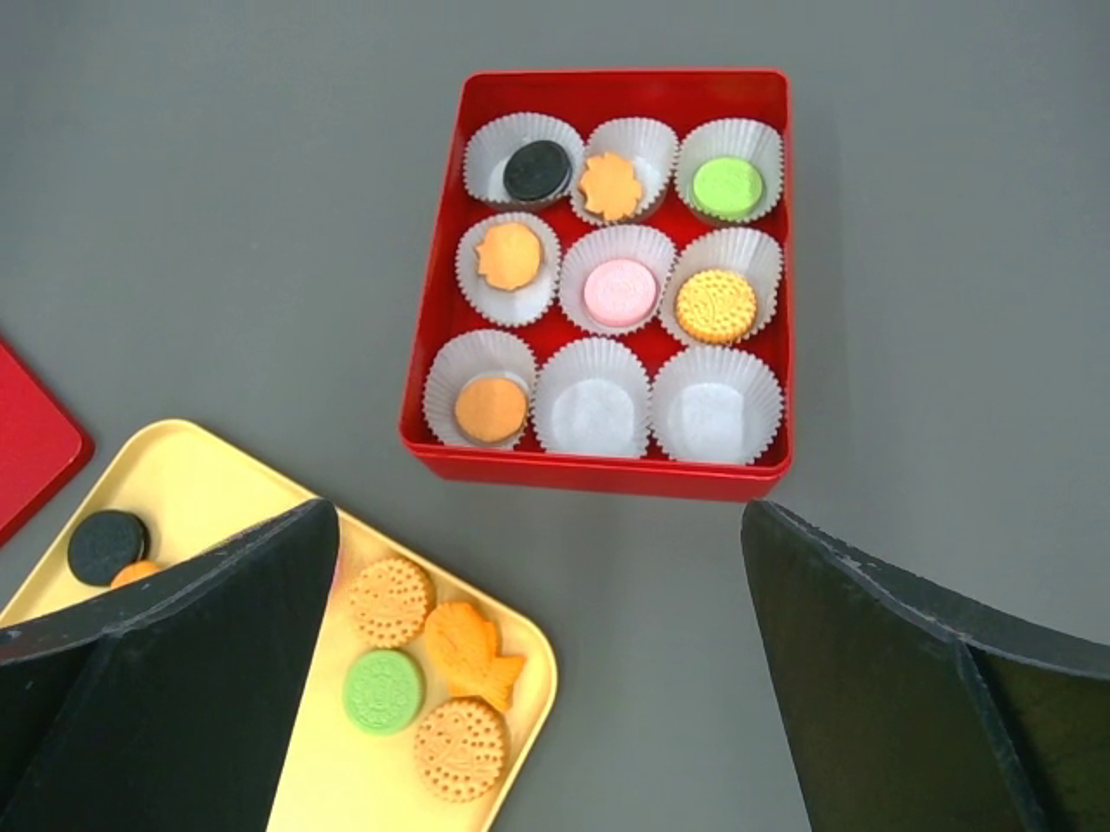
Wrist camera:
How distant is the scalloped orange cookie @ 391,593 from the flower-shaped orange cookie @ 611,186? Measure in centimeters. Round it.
Approximately 28 centimeters.
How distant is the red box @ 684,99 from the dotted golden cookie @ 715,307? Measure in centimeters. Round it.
Approximately 14 centimeters.
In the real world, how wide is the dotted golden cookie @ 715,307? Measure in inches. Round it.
Approximately 2 inches.
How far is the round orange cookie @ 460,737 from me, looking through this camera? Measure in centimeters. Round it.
Approximately 35 centimeters.
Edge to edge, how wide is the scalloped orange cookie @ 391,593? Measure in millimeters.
Approximately 46 millimeters.
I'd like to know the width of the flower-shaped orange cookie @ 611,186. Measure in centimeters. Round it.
Approximately 3 centimeters.
